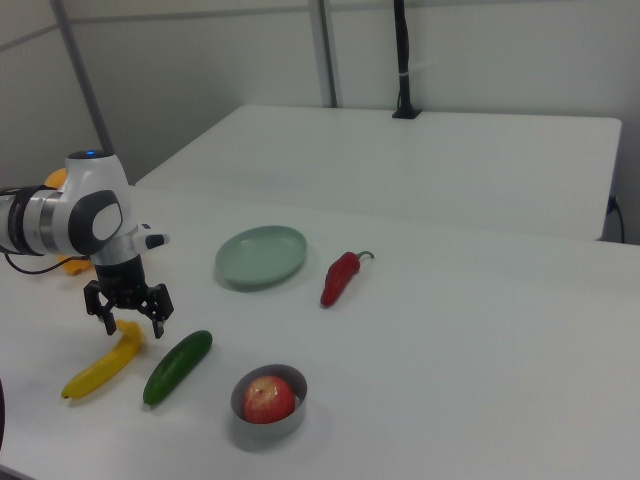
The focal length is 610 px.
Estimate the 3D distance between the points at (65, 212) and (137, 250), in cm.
17.0
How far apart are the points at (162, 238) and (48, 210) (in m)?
0.21
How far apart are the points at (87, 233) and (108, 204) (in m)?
0.06
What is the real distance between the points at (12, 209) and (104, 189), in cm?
12.8
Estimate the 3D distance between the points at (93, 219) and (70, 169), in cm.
9.6
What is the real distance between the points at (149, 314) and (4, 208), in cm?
30.1
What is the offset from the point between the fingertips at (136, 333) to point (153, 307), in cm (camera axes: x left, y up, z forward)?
-3.9, 5.0, -2.8
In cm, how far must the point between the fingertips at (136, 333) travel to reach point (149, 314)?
7.0
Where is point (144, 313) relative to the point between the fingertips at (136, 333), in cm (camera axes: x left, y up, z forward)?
-2.9, 4.2, -5.0
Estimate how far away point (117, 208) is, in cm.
91.9
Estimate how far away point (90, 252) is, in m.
0.89
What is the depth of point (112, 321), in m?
1.10
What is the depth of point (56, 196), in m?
0.87
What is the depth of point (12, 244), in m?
0.88
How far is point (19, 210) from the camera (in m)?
0.86
